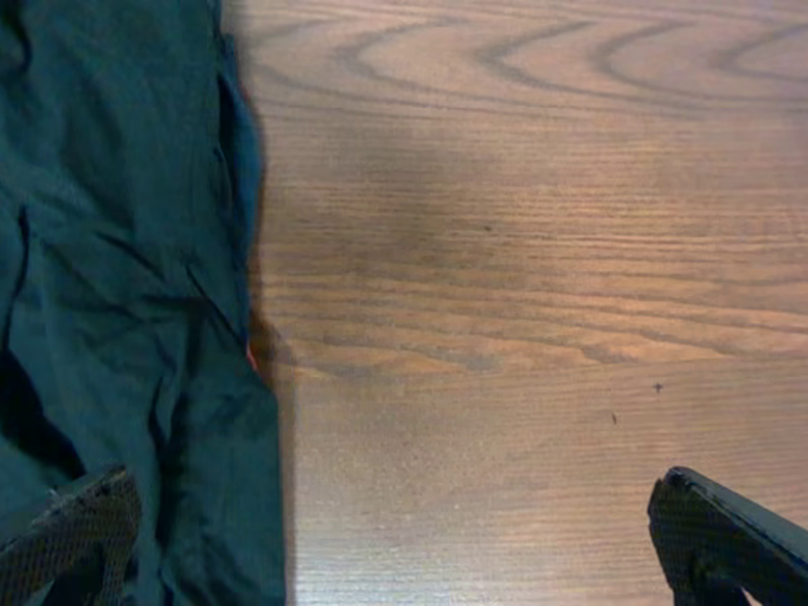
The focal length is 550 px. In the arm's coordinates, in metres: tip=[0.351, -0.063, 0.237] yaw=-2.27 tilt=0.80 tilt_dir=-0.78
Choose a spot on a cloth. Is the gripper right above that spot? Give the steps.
Cloth: pixel (61, 162)
Where the gripper would land: (362, 495)
Error right in the picture ≈ -0.176 m
Error up in the picture ≈ 0.175 m
Picture right, in the arm's axes = (cos(yaw), sin(yaw)) = (cos(-2.27), sin(-2.27)) = (-0.644, -0.765)
Picture up, in the arm's axes = (-sin(yaw), cos(yaw)) = (0.765, -0.644)
Move = error right × picture right + error up × picture up = -0.176 × (-0.644, -0.765) + 0.175 × (0.765, -0.644) = (0.247, 0.022) m
New position = tip + move = (0.351, -0.063) + (0.247, 0.022) = (0.598, -0.041) m
Distance to move = √(0.247² + 0.022²) = 0.248 m
Lined up (within 0.02 m)? 0.248 ≥ 0.02, so no
